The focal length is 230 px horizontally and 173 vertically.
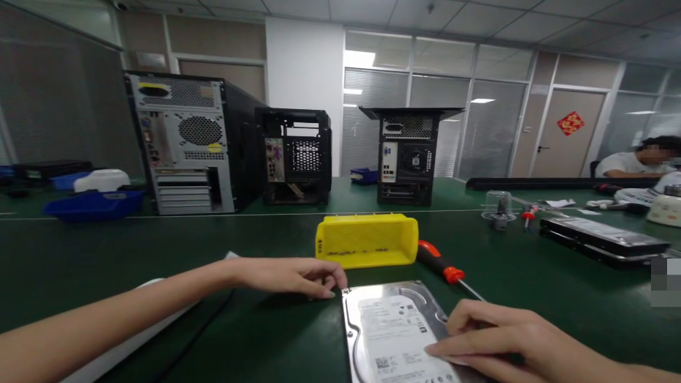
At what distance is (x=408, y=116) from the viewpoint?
0.596m

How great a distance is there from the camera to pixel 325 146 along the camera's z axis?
66.3 centimetres

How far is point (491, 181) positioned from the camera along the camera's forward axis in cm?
88.5

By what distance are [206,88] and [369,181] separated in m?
0.665

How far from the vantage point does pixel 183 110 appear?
22.08 inches

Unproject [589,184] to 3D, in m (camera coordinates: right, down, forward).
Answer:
(1.241, -0.036, 0.957)

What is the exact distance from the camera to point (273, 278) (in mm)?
254

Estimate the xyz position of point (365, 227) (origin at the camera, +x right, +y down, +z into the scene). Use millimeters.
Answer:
(44, 78, 383)

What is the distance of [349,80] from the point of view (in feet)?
10.959

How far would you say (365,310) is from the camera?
250 millimetres

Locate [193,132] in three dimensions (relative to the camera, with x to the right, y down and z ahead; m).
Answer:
(-0.334, -0.186, 0.580)

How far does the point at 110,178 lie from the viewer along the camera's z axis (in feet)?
2.893

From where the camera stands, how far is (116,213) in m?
0.629

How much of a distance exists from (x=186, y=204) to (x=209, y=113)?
306 mm

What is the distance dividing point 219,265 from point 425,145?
1.869 ft
